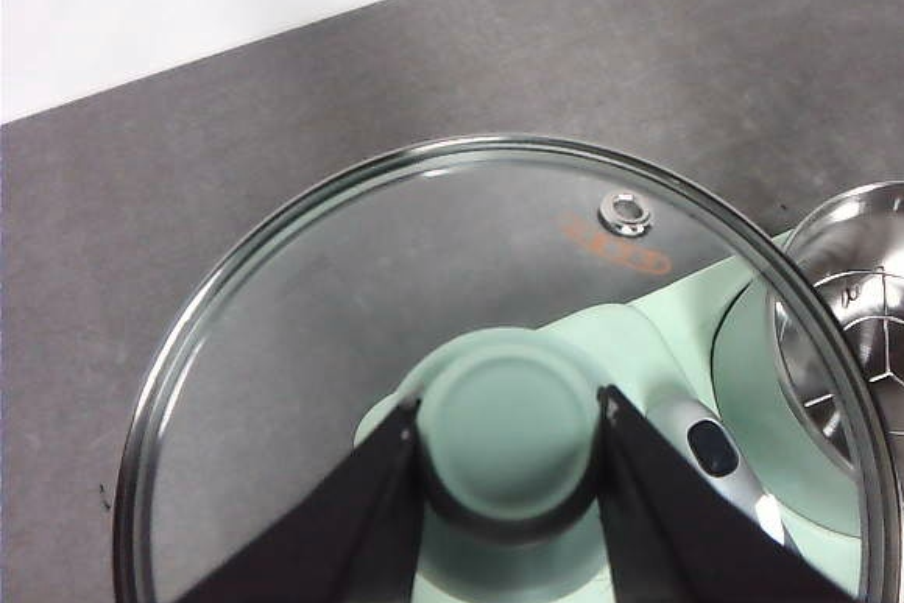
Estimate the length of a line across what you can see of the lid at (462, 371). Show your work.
True size ≈ 15.1 cm
Edges: (150, 374), (856, 369)
Apparent size = √((856 - 150)² + (374 - 369)²) = 706 px
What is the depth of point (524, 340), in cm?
11.6
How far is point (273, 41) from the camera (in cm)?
53.9
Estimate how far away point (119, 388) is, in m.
0.426
